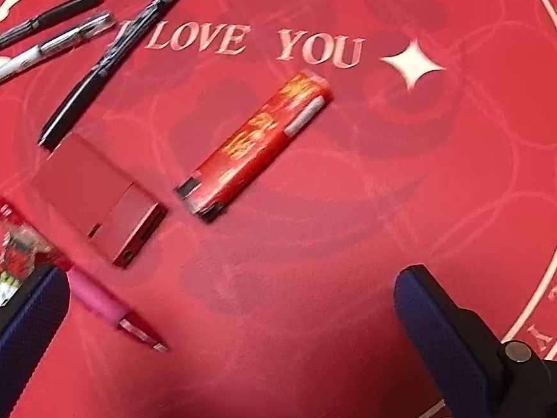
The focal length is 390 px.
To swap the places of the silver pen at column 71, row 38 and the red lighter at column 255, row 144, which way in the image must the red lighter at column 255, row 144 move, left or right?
Left

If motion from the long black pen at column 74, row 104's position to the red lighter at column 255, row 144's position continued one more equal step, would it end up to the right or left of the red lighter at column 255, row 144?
Right

